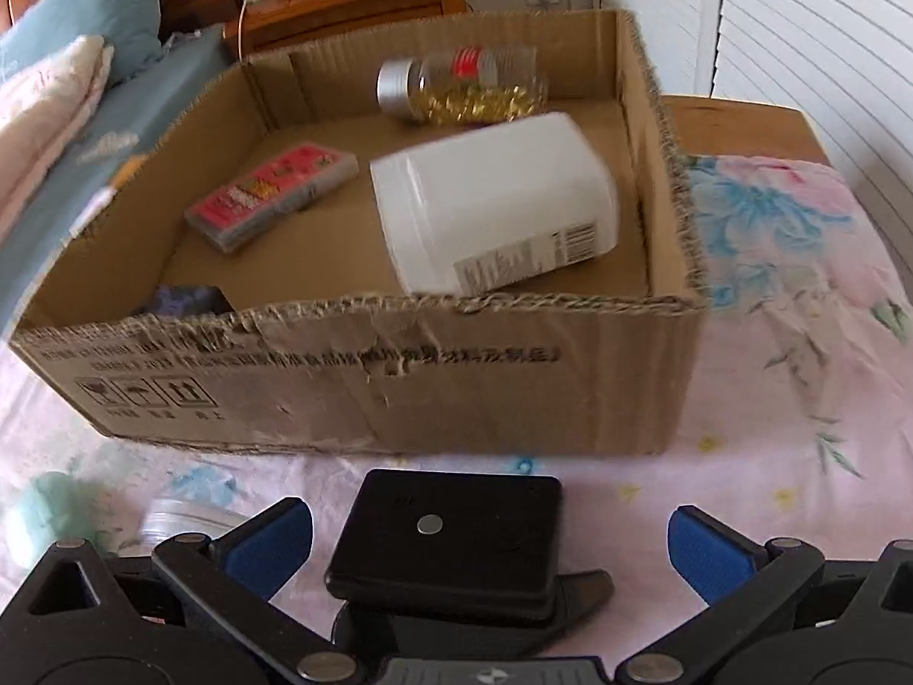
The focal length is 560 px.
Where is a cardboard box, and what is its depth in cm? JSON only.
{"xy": [579, 359], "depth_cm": 14.1}
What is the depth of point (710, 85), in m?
0.63
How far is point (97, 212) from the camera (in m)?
0.21
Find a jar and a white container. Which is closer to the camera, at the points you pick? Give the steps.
Jar: at (475, 84), depth ~ 27.9 cm
White container: at (500, 205), depth ~ 18.8 cm
Compare the depths: 18.8 < 27.9
Closer to the camera: white container
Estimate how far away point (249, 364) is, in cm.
15.5
